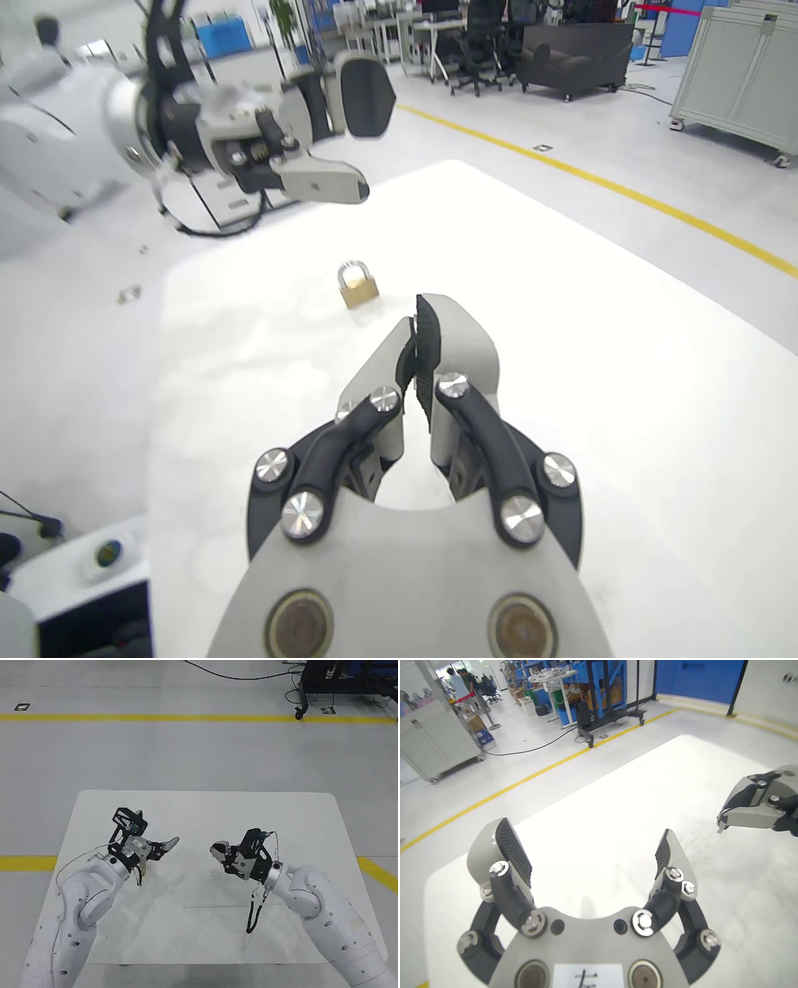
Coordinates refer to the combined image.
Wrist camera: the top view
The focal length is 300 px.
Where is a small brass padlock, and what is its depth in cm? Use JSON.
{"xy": [358, 289], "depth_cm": 37.0}
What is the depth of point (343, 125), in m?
0.23
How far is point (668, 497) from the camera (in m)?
0.20
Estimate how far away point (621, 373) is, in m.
0.27
